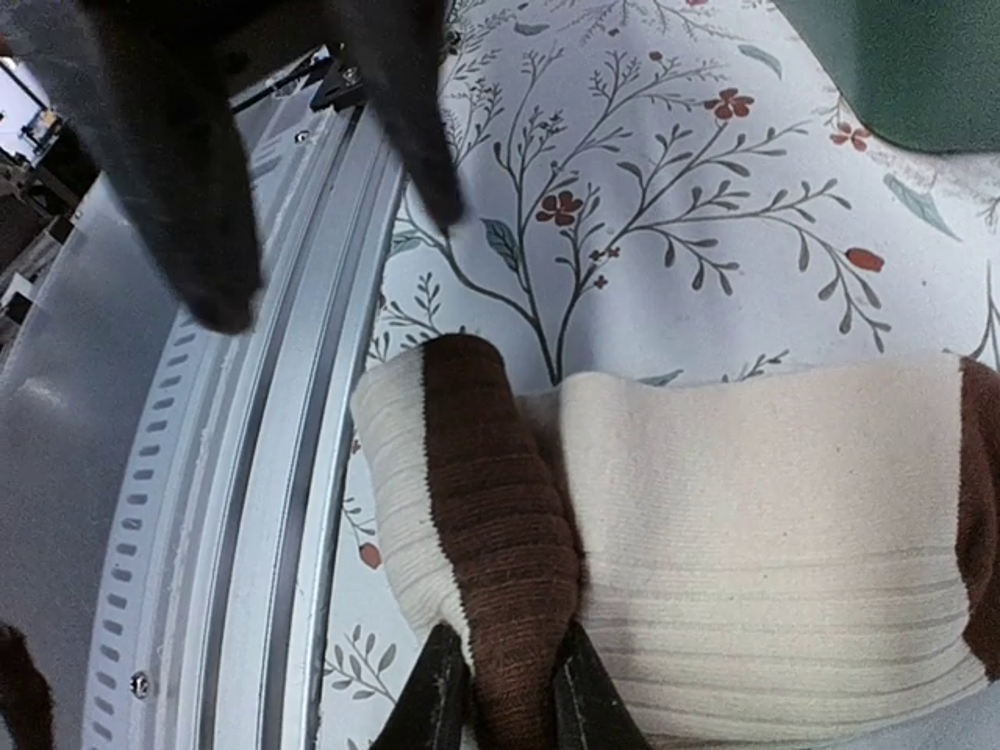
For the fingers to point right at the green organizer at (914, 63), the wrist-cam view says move up.
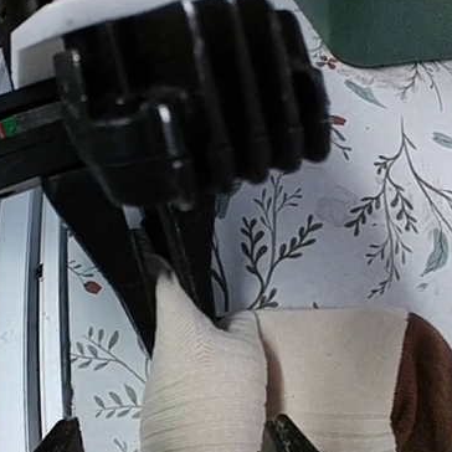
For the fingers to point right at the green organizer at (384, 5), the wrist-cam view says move up.
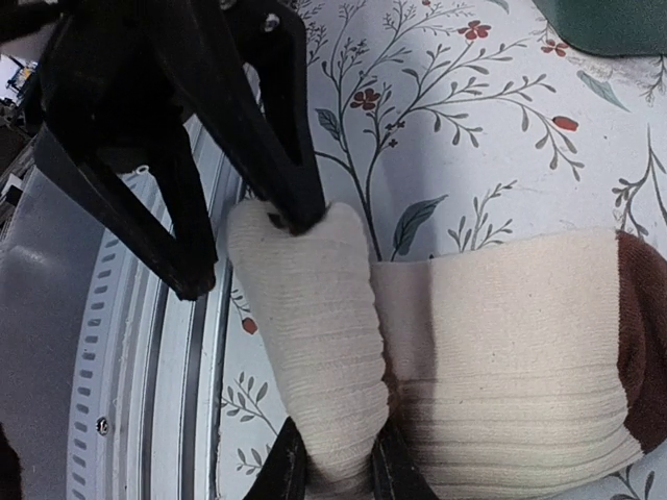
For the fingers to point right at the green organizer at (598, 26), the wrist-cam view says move up.
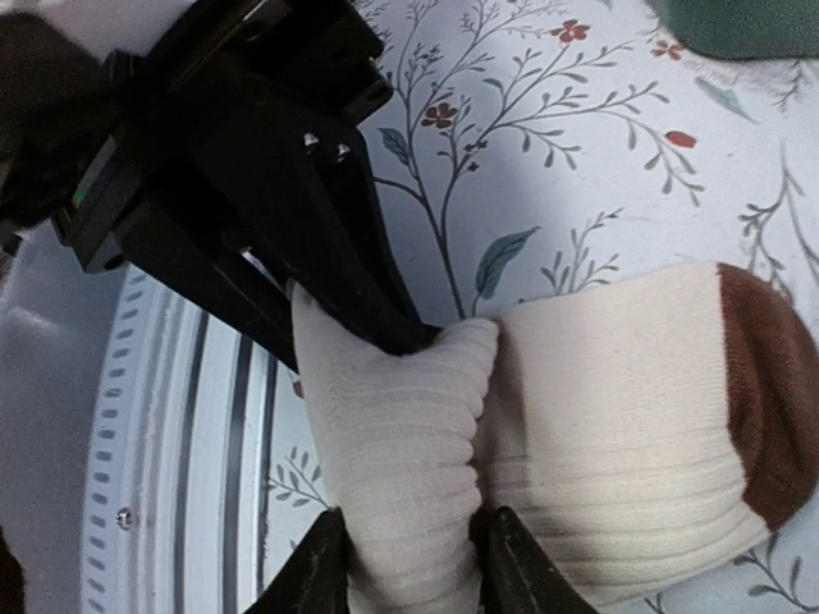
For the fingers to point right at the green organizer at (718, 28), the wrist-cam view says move up.
